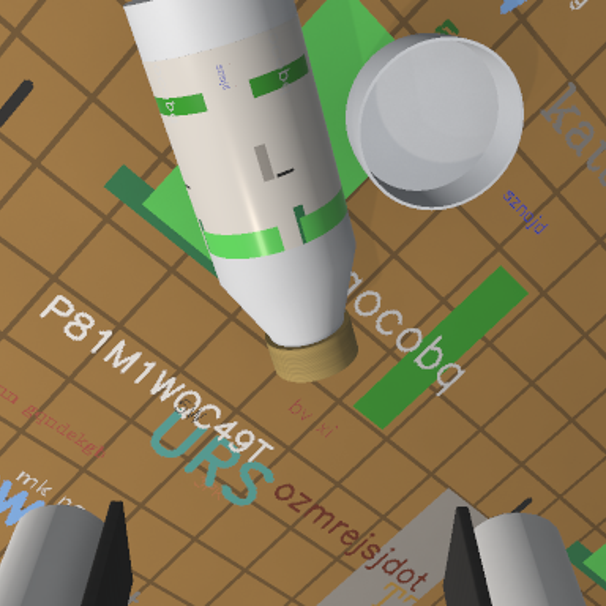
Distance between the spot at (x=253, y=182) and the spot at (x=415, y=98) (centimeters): 7.3 cm
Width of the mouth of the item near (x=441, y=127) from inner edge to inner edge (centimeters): 5.2 cm
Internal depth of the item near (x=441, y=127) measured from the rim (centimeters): 1.7 cm
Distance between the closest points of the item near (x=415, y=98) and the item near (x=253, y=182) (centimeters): 0.8 cm
